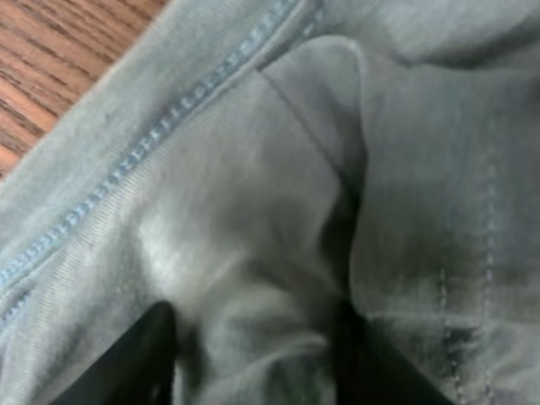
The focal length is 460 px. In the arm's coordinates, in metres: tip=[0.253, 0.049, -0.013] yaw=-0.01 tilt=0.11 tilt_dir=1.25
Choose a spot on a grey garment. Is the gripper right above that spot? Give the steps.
Grey garment: at (392, 130)
Going straight down, the gripper lands at: (251, 324)
Error right in the image ≈ 0.023 m
Error up in the image ≈ 0.043 m
Image right, in the arm's axes = (cos(yaw), sin(yaw)) = (cos(-0.01), sin(-0.01)) = (1.000, -0.010)
Image up, in the arm's axes = (-sin(yaw), cos(yaw)) = (0.010, 1.000)
Move = error right · image right + error up · image up = 0.023 · (1.000, -0.010) + 0.043 · (0.010, 1.000) = (0.023, 0.043) m
Target = tip + move = (0.253, 0.049) + (0.023, 0.043) = (0.276, 0.092) m
Length of the move = √(0.023² + 0.043²) = 0.049 m
Lined up (within 0.02 m)? 0.049 ≥ 0.02, so no
